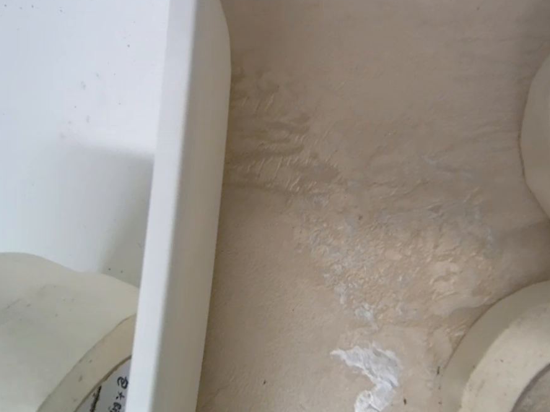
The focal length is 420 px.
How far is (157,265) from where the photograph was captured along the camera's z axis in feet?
0.426

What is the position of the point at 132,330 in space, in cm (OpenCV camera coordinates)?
(-5.0, 4.2, 15.0)

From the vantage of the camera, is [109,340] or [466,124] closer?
[109,340]

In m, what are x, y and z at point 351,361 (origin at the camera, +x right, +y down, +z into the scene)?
(0.038, 0.072, 0.202)

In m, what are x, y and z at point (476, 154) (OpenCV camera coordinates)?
(0.095, -0.022, 0.193)

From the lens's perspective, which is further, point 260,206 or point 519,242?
point 260,206

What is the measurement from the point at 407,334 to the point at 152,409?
0.122 metres

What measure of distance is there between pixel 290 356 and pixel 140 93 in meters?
0.158

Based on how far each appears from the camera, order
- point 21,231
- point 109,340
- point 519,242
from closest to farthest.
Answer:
point 109,340 < point 519,242 < point 21,231

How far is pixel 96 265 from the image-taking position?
0.243 metres

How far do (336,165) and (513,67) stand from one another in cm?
9.1

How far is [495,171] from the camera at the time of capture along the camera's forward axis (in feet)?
0.624

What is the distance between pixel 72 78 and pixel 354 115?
0.168 metres

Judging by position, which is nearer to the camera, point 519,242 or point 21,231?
point 519,242

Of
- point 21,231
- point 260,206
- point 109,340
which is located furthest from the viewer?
point 21,231

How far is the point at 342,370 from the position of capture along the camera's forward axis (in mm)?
203

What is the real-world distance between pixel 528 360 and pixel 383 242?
76 millimetres

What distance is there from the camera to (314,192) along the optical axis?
0.697 feet

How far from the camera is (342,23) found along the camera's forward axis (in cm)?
21.5

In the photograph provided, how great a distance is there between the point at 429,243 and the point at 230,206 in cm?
10.3

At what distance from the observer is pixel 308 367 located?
0.208 meters

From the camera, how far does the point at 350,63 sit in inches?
8.35

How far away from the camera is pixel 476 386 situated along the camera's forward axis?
15.3 cm
